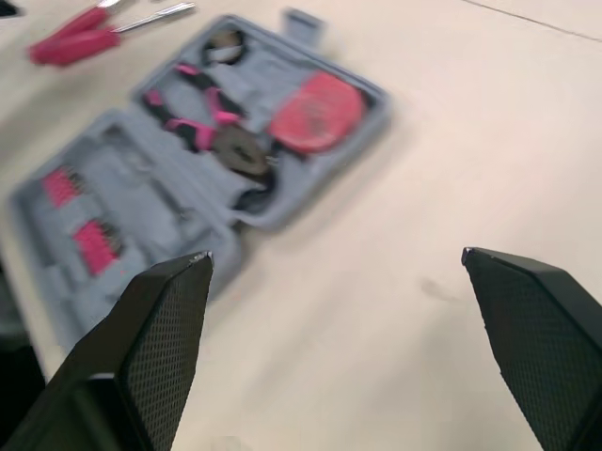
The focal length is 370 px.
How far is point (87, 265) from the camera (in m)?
0.242
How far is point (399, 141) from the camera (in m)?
0.234
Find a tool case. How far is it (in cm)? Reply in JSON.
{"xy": [164, 196], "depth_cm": 25.2}
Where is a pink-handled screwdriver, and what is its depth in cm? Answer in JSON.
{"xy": [80, 46], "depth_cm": 39.2}
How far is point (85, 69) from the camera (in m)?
0.392
